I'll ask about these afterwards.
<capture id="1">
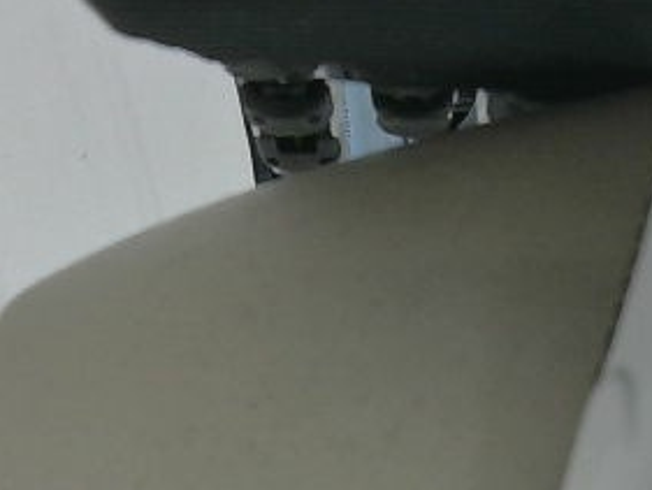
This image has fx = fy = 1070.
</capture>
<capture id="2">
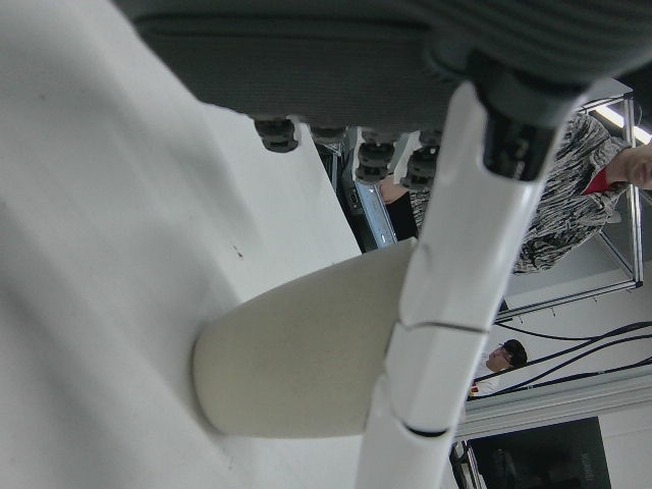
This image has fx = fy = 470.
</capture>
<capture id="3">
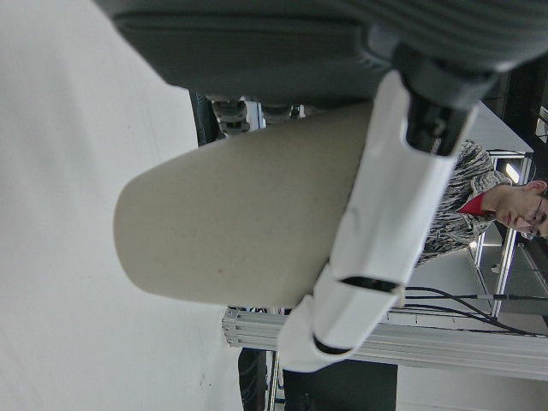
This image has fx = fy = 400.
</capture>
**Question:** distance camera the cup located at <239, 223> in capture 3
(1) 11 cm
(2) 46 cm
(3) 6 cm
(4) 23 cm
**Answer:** 1

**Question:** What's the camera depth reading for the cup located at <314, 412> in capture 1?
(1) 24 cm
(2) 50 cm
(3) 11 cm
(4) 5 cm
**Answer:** 3

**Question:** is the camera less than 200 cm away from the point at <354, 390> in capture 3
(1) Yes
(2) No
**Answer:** 1

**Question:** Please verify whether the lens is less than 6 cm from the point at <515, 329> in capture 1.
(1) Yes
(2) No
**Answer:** 2

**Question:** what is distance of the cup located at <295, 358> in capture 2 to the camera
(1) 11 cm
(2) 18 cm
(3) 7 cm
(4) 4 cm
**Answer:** 2

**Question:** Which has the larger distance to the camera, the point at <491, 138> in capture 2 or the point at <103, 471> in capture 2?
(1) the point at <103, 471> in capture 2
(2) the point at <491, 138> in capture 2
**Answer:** 1

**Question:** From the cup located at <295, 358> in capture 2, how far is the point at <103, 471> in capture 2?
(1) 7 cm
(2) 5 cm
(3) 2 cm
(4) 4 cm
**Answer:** 1

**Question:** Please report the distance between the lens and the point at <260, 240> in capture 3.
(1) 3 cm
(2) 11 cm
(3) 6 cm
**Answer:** 2

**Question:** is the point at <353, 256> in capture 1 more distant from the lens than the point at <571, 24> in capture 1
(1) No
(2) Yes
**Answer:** 2

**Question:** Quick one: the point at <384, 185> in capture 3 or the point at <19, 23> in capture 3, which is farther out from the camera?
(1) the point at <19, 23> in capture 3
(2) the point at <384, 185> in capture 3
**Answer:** 1

